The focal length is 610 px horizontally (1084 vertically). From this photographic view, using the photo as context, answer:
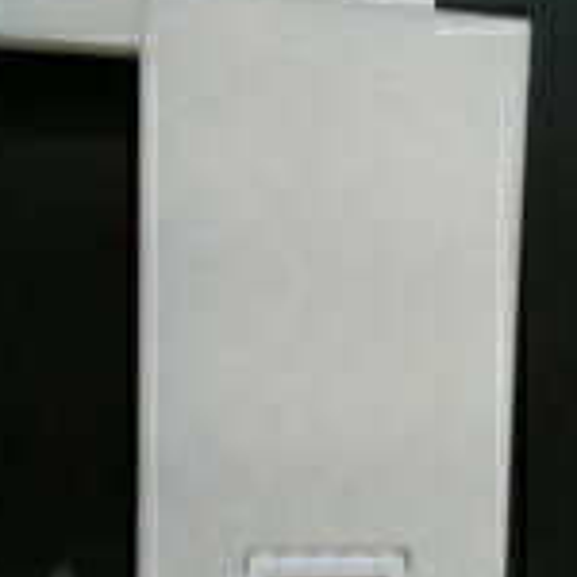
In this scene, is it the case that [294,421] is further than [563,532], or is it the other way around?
[563,532]

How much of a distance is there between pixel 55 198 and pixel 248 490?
182mm

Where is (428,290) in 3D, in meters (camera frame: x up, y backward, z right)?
(0.000, -0.092, 0.022)

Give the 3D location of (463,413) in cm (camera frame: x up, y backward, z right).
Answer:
(-1.1, -9.3, 2.8)

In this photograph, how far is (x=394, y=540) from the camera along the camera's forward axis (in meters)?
0.094

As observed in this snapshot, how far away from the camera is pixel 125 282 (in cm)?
25.4

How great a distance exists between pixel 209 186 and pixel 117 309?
0.176 m

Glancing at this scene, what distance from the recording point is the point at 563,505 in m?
0.285

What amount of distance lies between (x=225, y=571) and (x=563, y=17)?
0.797ft

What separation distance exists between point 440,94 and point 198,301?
1.58 inches

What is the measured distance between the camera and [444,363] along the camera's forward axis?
93 millimetres

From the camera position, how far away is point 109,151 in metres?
0.250

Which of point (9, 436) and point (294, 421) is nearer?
point (294, 421)

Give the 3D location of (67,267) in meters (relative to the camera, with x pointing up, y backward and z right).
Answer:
(0.005, -0.252, -0.087)

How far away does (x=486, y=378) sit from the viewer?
9.3 cm

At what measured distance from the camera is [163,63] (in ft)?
0.289

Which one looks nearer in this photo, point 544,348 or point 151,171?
point 151,171

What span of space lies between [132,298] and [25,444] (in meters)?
0.053

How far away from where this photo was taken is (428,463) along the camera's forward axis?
9.4 centimetres

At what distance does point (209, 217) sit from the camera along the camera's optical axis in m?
0.089
